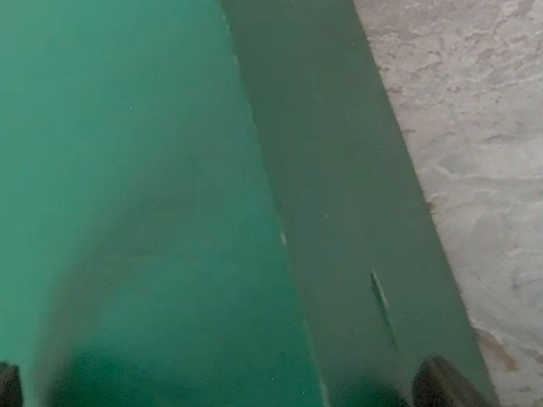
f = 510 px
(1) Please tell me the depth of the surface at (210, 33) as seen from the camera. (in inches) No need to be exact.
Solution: About 3 inches.
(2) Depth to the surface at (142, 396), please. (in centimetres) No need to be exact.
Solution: Depth: 10 centimetres.
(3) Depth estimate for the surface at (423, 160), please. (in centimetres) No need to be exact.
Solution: That's 19 centimetres.
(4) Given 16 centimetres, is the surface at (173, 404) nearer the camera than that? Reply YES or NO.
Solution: YES.
